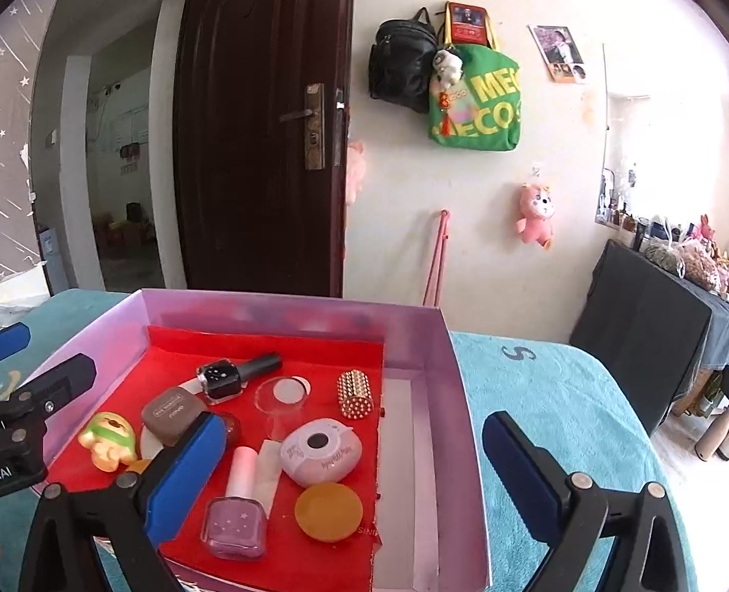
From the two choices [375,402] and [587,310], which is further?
[587,310]

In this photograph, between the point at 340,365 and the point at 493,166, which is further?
the point at 493,166

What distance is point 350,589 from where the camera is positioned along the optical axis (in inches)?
4.21

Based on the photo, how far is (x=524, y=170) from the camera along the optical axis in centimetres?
102.2

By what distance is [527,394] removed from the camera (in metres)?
0.260

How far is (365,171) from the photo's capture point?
1109 millimetres

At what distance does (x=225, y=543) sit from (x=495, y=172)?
1.243 meters

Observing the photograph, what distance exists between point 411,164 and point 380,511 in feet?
3.674

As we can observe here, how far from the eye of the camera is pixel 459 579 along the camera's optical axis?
0.087 meters

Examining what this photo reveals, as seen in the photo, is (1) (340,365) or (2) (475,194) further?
(2) (475,194)

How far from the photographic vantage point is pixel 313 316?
0.891 feet

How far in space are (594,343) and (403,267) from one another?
3.009 ft

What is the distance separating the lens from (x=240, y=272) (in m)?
1.123

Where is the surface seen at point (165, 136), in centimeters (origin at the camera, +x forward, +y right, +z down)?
(107.3, -88.3, -75.5)

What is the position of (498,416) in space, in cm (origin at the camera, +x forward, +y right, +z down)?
(9.5, 4.7, 4.1)

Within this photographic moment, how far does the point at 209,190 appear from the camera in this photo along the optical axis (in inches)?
40.69

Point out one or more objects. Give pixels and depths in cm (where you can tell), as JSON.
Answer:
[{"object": "brown case", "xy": [171, 412], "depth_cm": 19.3}, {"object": "pink round case", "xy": [321, 453], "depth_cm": 16.8}, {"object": "black nail polish bottle", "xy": [234, 373], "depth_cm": 24.0}, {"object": "teal cloth", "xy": [556, 404], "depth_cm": 24.3}, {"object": "purple polish bottle", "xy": [240, 511], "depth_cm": 13.0}, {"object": "dark cabinet", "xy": [658, 318]}]

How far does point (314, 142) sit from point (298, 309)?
699mm
